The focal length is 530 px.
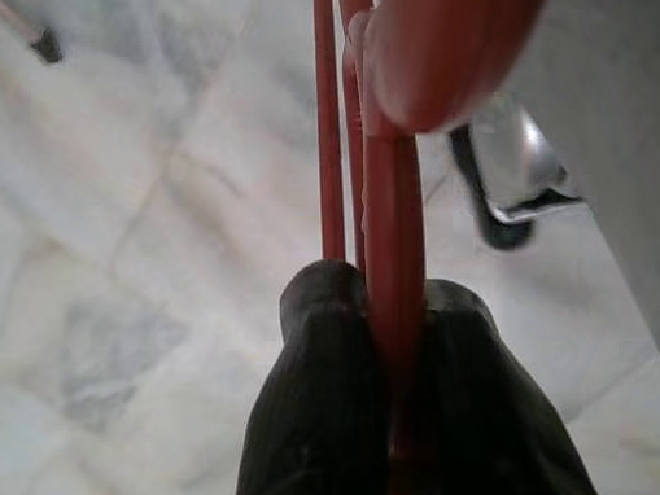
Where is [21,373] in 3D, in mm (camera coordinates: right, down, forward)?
(-472, 193, 810)

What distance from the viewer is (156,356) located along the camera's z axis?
0.739 metres

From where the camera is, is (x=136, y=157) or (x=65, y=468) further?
(x=65, y=468)

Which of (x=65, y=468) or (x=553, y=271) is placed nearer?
(x=553, y=271)

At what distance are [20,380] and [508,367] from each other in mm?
918

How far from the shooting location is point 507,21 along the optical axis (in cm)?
6.4

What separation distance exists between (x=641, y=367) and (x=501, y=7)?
26.91 inches

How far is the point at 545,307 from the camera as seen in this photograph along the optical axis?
2.026ft

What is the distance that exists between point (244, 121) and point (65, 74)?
9.03 inches

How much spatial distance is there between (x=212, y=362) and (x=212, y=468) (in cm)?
18.6

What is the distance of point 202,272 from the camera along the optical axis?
2.246ft

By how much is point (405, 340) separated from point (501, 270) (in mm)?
575

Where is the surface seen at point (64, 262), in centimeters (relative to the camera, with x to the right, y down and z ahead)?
(-36.3, 2.0, 72.2)

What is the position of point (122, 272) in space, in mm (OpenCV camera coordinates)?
(-277, 34, 707)

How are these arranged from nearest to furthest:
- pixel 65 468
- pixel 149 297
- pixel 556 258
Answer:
pixel 556 258 < pixel 149 297 < pixel 65 468

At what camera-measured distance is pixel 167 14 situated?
59.2 centimetres

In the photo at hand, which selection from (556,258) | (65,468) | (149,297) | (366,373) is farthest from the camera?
(65,468)

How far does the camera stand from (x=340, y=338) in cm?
6.8

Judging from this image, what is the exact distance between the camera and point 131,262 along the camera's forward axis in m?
0.700

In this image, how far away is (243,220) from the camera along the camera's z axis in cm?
65.3

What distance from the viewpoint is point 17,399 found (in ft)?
2.718

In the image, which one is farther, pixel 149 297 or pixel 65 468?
pixel 65 468

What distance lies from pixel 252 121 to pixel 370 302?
0.571 m
